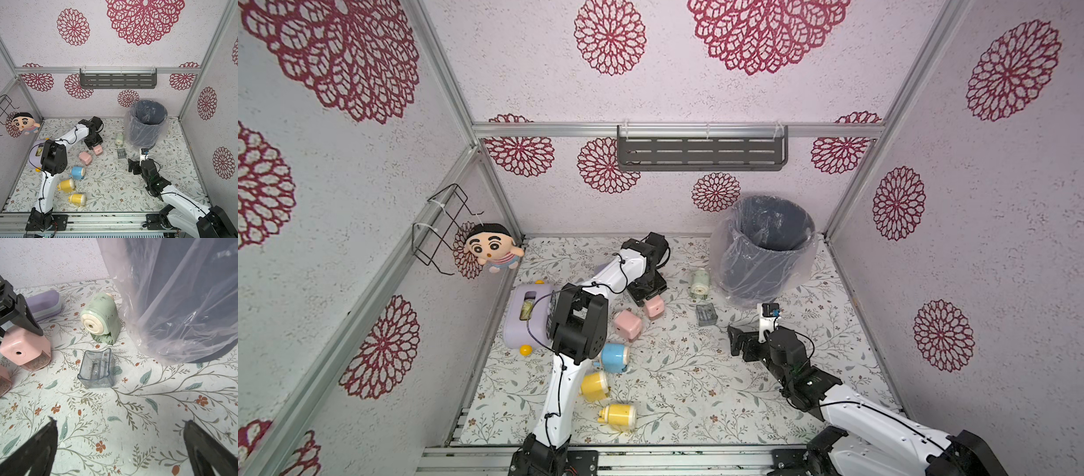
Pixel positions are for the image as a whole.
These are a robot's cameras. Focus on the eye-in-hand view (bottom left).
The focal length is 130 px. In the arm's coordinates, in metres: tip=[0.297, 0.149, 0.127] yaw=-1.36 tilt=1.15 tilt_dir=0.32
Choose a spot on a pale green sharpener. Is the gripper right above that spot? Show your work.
Pale green sharpener: pixel (101, 319)
Spot straight below the gripper: (141, 449)
Gap right in the image ≈ -0.047 m
Gap up in the image ≈ 0.175 m
Image right, in the arm's axes = (cos(yaw), sin(yaw)) = (cos(-1.36), sin(-1.36)) = (0.209, -0.978)
Image up, in the arm's axes = (-sin(yaw), cos(yaw)) = (0.978, 0.209)
Move = gap right × image right + gap up × image up = -0.047 × (0.209, -0.978) + 0.175 × (0.978, 0.209) = (0.161, 0.083) m
New position = tip + move = (0.297, 0.149) + (0.161, 0.083) = (0.458, 0.232) m
Distance to move = √(0.161² + 0.083²) = 0.181 m
Lined up (within 0.02 m)? 0.181 ≥ 0.02, so no
